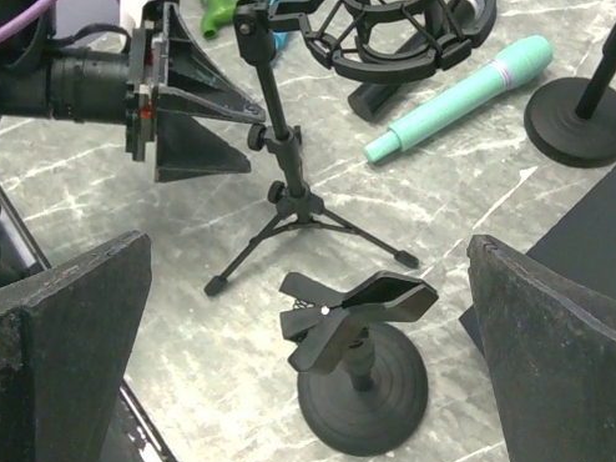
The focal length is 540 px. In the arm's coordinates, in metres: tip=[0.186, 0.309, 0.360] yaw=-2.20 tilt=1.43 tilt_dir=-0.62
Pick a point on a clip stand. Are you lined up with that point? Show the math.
Clip stand: at (338, 331)
Going straight down, the gripper lands at: (366, 421)
Error right in the image ≈ -0.003 m
Error up in the image ≈ 0.013 m
Image right, in the arm's axes = (cos(yaw), sin(yaw)) = (cos(-2.20), sin(-2.20)) = (-0.589, -0.808)
Image up, in the arm's axes = (-sin(yaw), cos(yaw)) = (0.808, -0.589)
Move = error right × image right + error up × image up = -0.003 × (-0.589, -0.808) + 0.013 × (0.808, -0.589) = (0.012, -0.005) m
Goal = tip + move = (0.186, 0.309) + (0.012, -0.005) = (0.198, 0.304) m
Length of the move = √(0.012² + (-0.005)²) = 0.013 m
Lined up (within 0.02 m)? 0.013 < 0.02, so yes
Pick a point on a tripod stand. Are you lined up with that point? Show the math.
Tripod stand: at (297, 202)
Going straight down, the gripper lands at: (366, 421)
Error right in the image ≈ -0.052 m
Error up in the image ≈ 0.173 m
Image right, in the arm's axes = (cos(yaw), sin(yaw)) = (cos(-2.20), sin(-2.20)) = (-0.589, -0.808)
Image up, in the arm's axes = (-sin(yaw), cos(yaw)) = (0.808, -0.589)
Move = error right × image right + error up × image up = -0.052 × (-0.589, -0.808) + 0.173 × (0.808, -0.589) = (0.170, -0.060) m
Goal = tip + move = (0.186, 0.309) + (0.170, -0.060) = (0.356, 0.249) m
Length of the move = √(0.170² + (-0.060)²) = 0.180 m
Lined up (within 0.02 m)? 0.180 ≥ 0.02, so no
